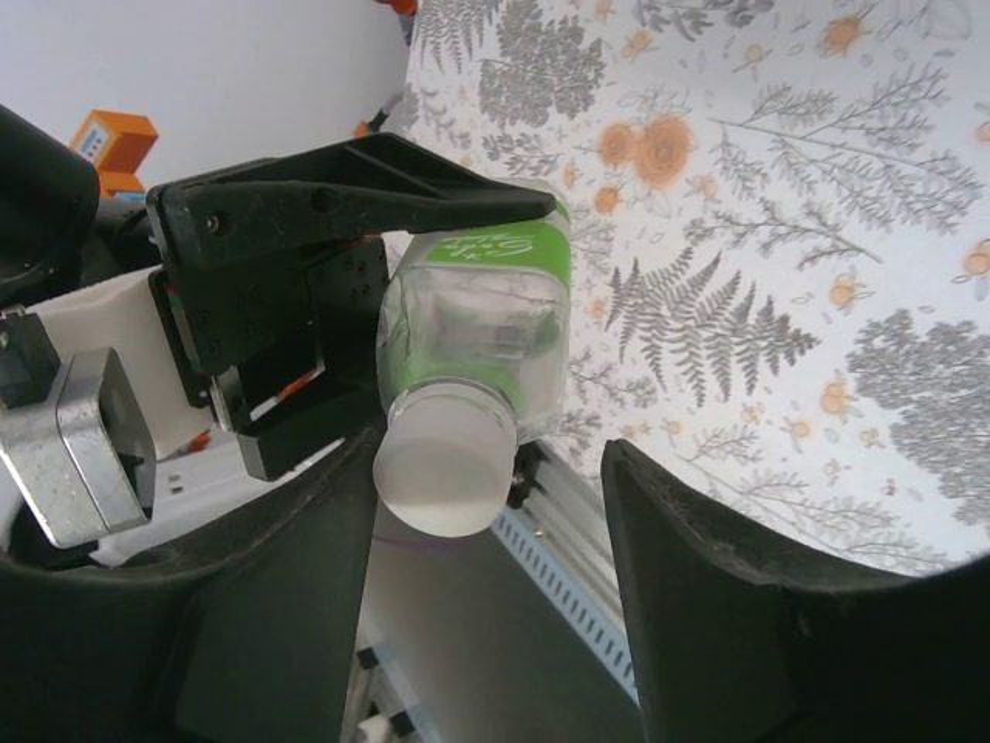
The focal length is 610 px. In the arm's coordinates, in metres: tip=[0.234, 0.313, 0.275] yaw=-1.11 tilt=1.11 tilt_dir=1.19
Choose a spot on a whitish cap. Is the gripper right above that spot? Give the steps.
Whitish cap: pixel (444, 480)
Where the gripper would land: (490, 447)
Offset right in the image ~ 0.006 m, ignoring height (the point only appears left of the landing spot because of the viewpoint)
Offset up in the image ~ -0.004 m
Image right, in the arm's axes = (cos(yaw), sin(yaw)) = (cos(-1.11), sin(-1.11)) = (0.445, -0.896)
Image up, in the arm's axes = (-sin(yaw), cos(yaw)) = (0.896, 0.445)
Move = offset right * image right + offset up * image up = 0.006 * (0.445, -0.896) + (-0.004) * (0.896, 0.445) = (-0.001, -0.007) m
Target = tip + move = (0.234, 0.313) + (-0.001, -0.007) = (0.233, 0.306) m
Distance to move = sqrt((-0.001)**2 + (-0.007)**2) = 0.007 m
Lined up (within 0.02 m)? 0.007 < 0.02, so yes
